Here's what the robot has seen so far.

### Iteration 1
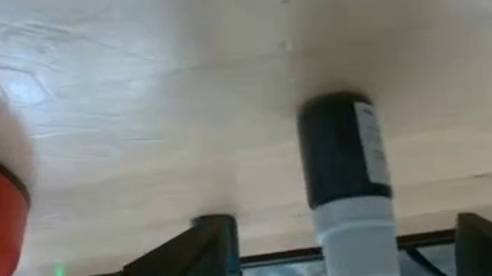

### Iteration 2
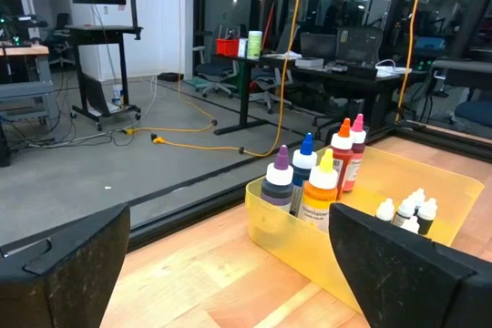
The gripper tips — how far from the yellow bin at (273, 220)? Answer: around 214 mm
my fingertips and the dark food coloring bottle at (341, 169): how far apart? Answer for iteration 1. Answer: around 21 mm
